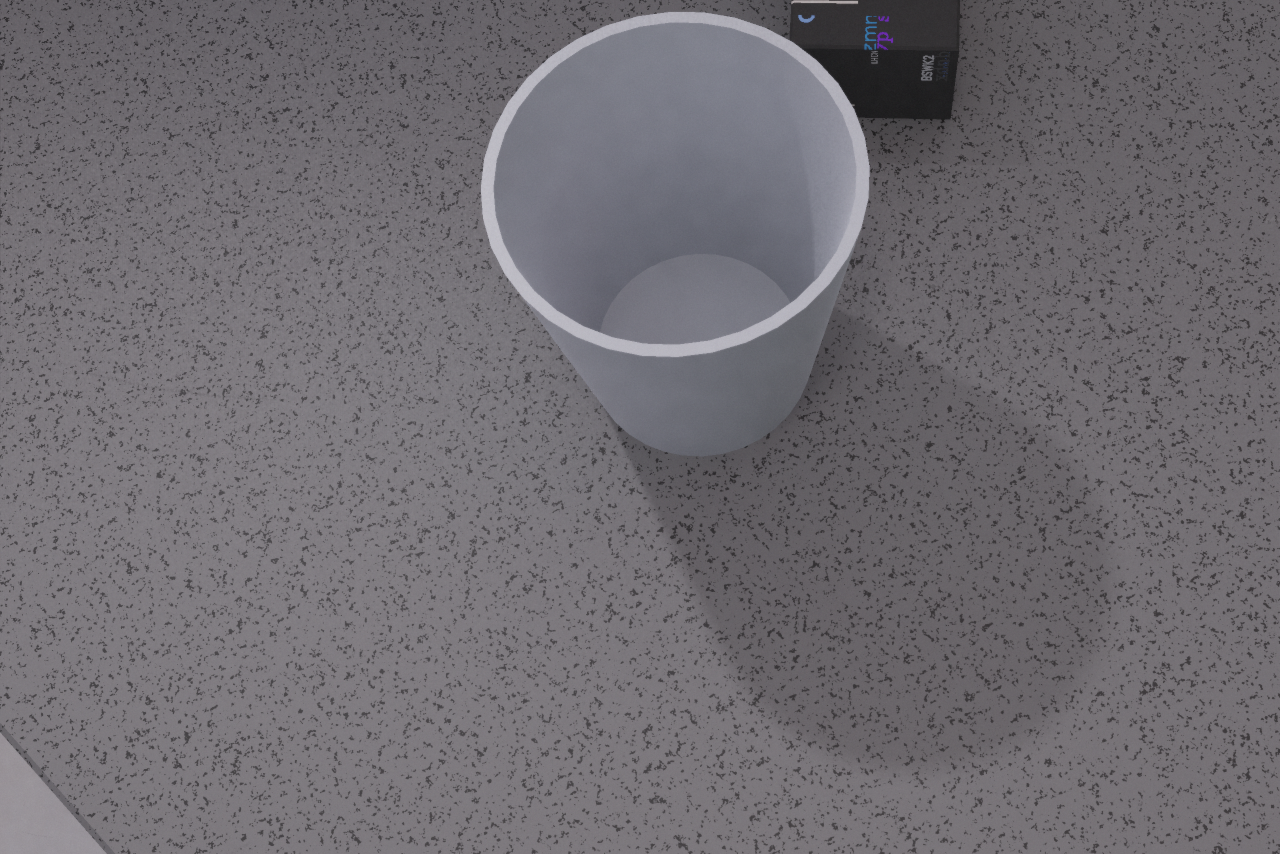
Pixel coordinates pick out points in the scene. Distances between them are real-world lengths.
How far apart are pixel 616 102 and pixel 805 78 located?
2.06 inches

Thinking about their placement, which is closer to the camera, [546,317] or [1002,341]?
[546,317]

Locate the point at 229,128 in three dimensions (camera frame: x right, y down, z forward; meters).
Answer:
(-0.126, -0.091, 0.569)

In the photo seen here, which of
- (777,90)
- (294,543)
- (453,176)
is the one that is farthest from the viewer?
(453,176)

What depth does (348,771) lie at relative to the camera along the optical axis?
0.493m

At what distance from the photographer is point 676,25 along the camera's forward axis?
449mm

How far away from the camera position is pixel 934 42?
51.3 centimetres

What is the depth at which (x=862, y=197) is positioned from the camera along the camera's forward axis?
1.400 feet

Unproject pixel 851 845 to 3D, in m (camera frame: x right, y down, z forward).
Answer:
(0.054, 0.107, 0.475)

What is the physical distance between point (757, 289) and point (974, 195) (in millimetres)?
70

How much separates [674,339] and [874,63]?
96mm

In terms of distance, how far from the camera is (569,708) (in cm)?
49.4

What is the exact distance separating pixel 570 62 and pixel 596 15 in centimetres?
12.8

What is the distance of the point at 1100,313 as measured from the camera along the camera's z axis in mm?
521

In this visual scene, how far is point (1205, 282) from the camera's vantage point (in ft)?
1.710

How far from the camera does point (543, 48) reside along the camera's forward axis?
56.9 centimetres

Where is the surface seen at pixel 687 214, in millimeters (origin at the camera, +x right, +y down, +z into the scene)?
(13, -59, 517)

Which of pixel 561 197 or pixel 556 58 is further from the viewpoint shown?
pixel 561 197

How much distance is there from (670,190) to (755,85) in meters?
0.054

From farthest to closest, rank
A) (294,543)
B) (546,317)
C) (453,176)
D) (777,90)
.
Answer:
(453,176) > (294,543) > (777,90) > (546,317)

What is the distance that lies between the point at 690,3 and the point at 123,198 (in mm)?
183

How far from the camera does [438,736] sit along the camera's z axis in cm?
49.5

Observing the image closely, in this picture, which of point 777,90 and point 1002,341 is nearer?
point 777,90
